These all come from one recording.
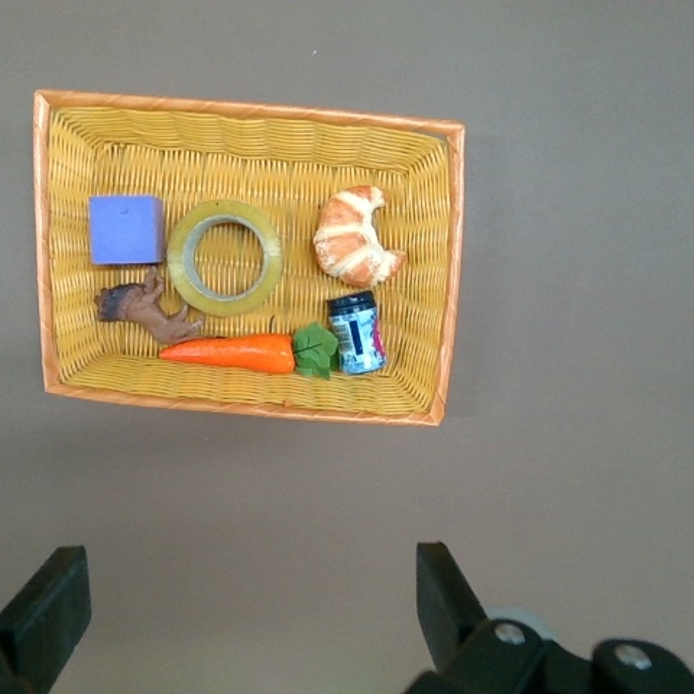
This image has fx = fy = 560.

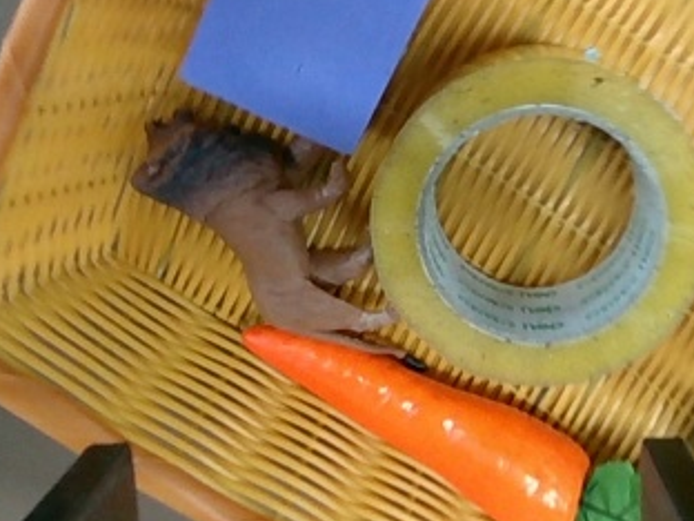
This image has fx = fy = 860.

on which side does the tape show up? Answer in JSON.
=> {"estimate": "right"}
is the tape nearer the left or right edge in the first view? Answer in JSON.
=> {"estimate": "left"}
